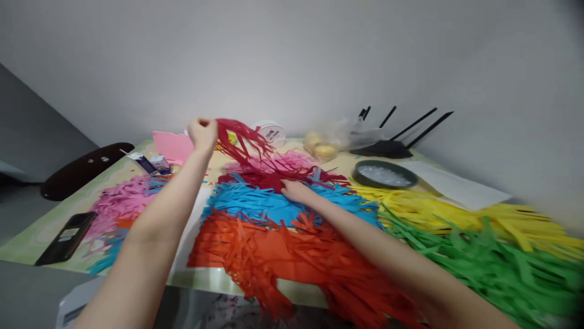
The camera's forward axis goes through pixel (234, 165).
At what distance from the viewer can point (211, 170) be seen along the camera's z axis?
2.132ft

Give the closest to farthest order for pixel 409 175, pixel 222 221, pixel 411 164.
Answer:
pixel 222 221, pixel 409 175, pixel 411 164

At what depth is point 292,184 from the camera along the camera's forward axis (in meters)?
0.429

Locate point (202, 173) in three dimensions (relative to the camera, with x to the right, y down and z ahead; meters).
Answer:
(-0.065, 0.020, 0.291)

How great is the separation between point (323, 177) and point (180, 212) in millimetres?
500

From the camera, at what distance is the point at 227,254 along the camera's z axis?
0.342 metres

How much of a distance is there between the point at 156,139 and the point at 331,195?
723 millimetres

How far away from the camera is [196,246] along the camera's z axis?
0.375 m

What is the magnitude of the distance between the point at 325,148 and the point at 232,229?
1.795 feet

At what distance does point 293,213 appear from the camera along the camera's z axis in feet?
1.405

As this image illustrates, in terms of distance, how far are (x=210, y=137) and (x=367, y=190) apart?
0.552 meters

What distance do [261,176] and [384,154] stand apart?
0.622 m

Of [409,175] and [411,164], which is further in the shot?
[411,164]

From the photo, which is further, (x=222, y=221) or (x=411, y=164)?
(x=411, y=164)

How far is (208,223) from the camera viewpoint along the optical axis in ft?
1.353

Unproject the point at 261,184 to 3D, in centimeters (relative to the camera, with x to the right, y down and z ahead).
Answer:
(9.5, 8.9, 52.1)

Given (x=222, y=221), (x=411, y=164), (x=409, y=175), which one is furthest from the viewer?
(x=411, y=164)

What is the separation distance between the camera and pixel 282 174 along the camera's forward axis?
0.519 meters

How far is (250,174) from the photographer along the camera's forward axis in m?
0.548

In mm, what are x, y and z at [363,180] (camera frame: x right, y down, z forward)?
(444, 69, 500)

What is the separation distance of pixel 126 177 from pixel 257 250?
654 mm

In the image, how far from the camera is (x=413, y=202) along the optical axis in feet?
1.325
